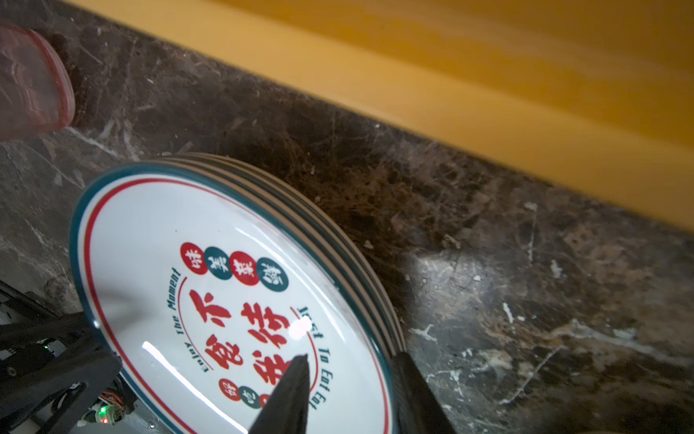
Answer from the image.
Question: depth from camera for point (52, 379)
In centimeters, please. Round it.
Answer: 14 cm

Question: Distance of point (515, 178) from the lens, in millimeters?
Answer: 100 mm

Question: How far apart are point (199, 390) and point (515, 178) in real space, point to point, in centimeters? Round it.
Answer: 23 cm

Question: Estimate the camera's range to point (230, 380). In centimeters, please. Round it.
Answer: 17 cm

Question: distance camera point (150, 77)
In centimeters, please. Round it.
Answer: 14 cm

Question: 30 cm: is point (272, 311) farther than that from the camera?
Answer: nope

